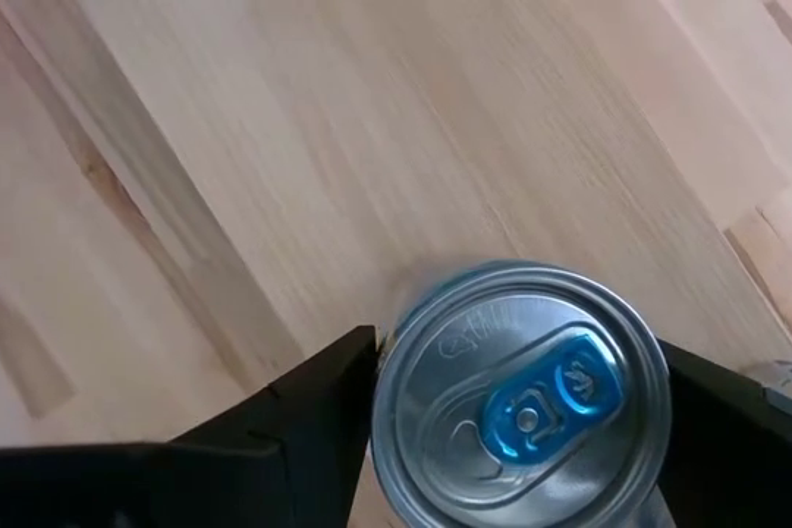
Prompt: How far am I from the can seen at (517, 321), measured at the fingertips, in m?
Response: 0.024 metres

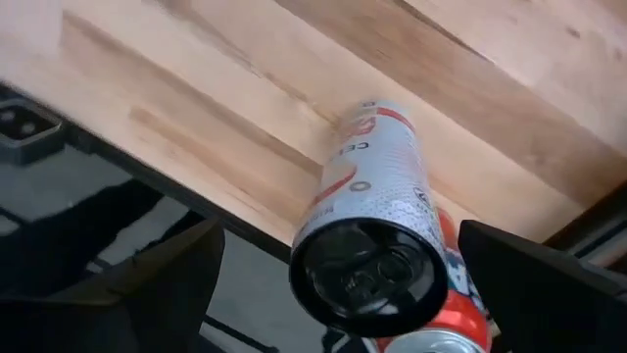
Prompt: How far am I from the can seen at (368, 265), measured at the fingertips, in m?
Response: 0.013 metres

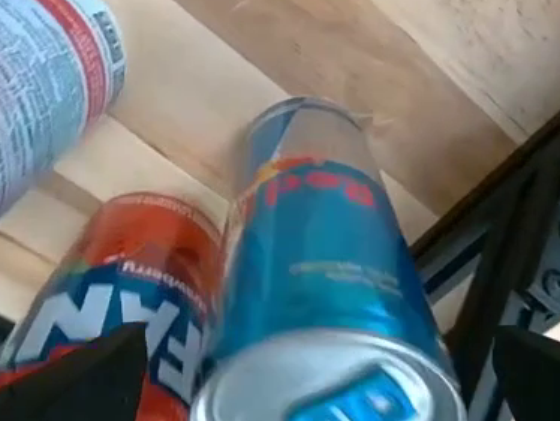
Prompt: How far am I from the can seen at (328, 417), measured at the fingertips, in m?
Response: 0.020 metres

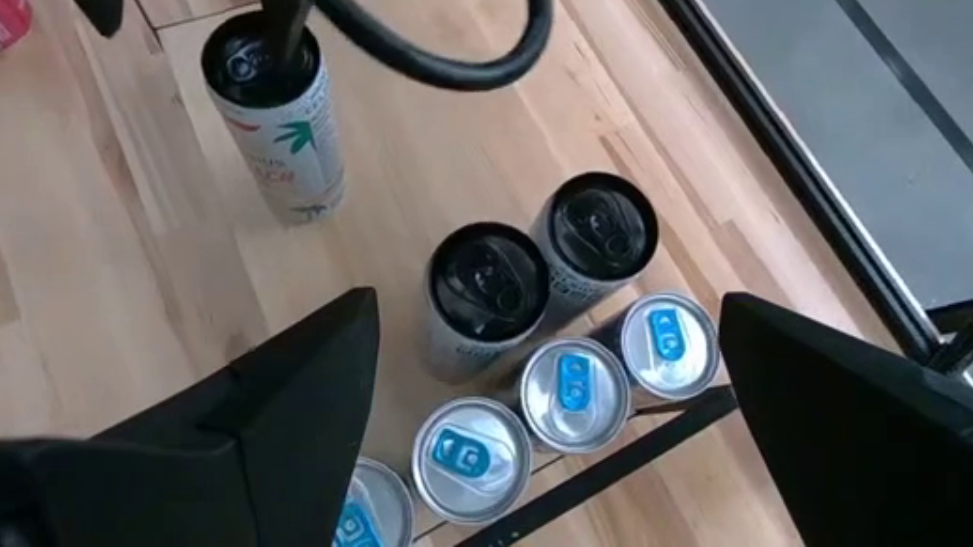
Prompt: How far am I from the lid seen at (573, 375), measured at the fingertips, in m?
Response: 0.182 metres

